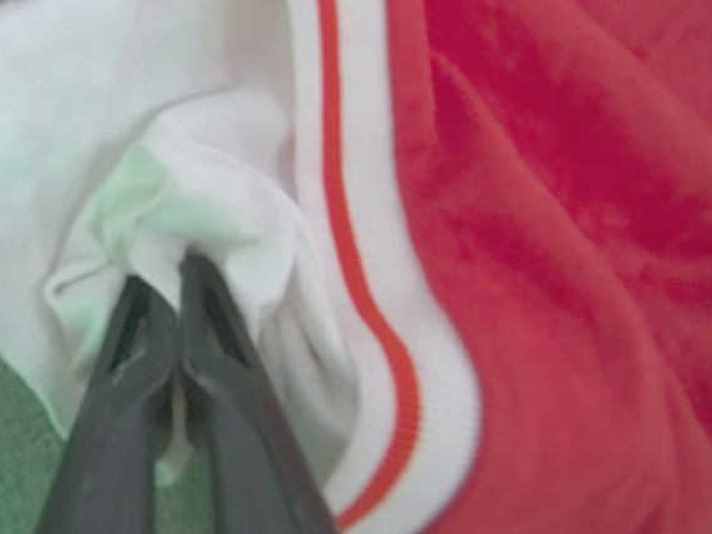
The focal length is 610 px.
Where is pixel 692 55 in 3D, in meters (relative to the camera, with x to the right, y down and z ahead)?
(0.078, -0.051, 0.164)

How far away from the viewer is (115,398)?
6.8 cm

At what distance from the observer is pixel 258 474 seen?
0.216 feet

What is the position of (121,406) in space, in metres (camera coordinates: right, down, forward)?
(-0.026, 0.016, 0.068)

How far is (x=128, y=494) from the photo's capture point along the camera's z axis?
0.062 metres

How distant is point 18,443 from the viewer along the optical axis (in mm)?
86

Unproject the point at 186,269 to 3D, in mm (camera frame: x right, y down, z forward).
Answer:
(-24, 1, 86)

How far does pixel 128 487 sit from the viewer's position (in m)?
0.063

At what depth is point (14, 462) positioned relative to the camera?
8.6 cm

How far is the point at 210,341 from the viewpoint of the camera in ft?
0.261

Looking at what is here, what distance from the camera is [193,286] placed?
3.30 inches

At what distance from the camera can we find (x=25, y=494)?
87 mm
